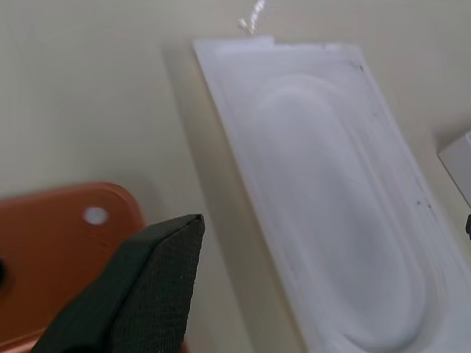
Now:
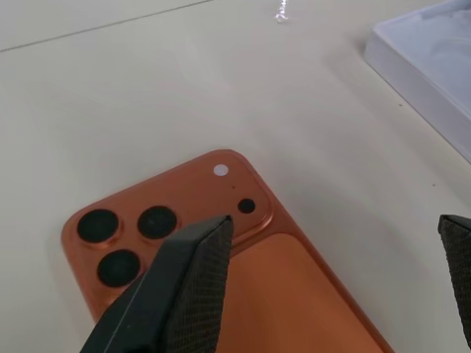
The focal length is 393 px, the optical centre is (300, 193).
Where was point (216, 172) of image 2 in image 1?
[88, 218]
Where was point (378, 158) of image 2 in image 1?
[298, 232]
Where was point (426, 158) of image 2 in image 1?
[350, 244]
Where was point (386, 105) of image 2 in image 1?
[327, 166]
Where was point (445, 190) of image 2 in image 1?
[359, 287]
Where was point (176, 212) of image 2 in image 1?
[14, 265]
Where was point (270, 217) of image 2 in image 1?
hidden
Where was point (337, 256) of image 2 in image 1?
[213, 351]
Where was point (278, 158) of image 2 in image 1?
[182, 205]
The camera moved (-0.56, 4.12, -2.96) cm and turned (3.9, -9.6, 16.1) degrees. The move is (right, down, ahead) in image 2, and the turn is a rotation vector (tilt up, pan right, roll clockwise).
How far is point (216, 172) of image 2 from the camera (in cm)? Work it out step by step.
Match in image 1: (88, 218)
Lens distortion: small
With the camera's turn undone = (88, 218) rotated by (-3.9, 9.6, -16.1) degrees = (182, 288)
Parallax in y = 288 - 172 = 116 px
Pixels from centre = 288 - 193 = 95 px
Depth = (focal length * move down - pixels from centre * move ahead) / parallax = (393 * 4.12 - 95 * (-2.96)) / 116 = (1619.16 - (-281.2)) / 116 = 1900.36 / 116 = 16.4 cm
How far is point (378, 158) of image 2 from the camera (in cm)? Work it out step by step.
Match in image 1: (298, 232)
Lens distortion: small
With the camera's turn undone = (298, 232) rotated by (-3.9, 9.6, -16.1) degrees = (379, 249)
Parallax in y = 249 - 158 = 91 px
Pixels from centre = 249 - 193 = 56 px
Depth = (focal length * move down - pixels from centre * move ahead) / parallax = (393 * 4.12 - 56 * (-2.96)) / 91 = (1619.16 - (-165.76)) / 91 = 1784.92 / 91 = 19.6 cm
